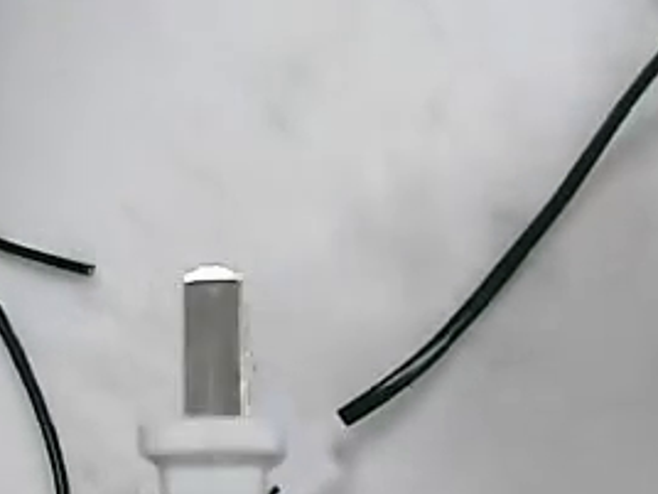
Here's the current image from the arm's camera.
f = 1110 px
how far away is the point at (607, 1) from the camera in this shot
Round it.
30 cm
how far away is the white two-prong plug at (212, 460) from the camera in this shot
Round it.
12 cm
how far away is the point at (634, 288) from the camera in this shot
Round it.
29 cm
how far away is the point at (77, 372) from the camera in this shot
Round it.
30 cm
